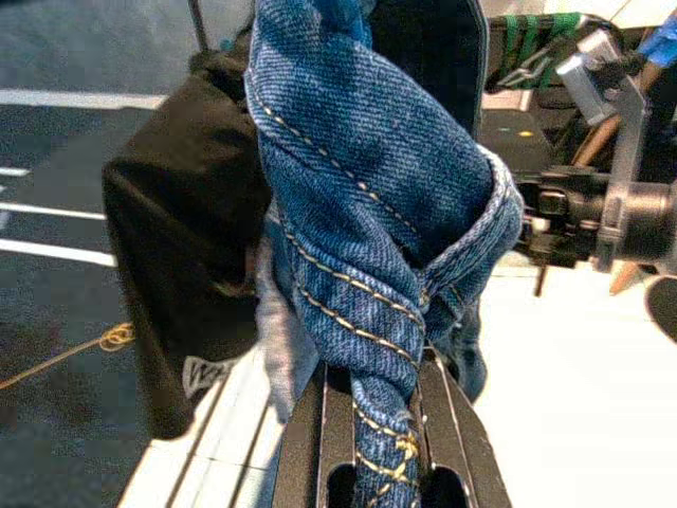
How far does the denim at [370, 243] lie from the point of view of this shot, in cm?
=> Relative to the camera, the denim at [370, 243] sits at a depth of 8.0 centimeters.
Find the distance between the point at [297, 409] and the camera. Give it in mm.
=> The point at [297, 409] appears at a camera distance of 75 millimeters.
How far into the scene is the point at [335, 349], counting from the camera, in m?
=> The camera sees the point at [335, 349] at a depth of 0.077 meters.
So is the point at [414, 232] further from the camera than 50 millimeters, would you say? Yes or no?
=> yes
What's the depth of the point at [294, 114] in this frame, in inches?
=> The camera is separated from the point at [294, 114] by 3.2 inches.
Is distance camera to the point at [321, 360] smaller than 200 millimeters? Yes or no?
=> yes
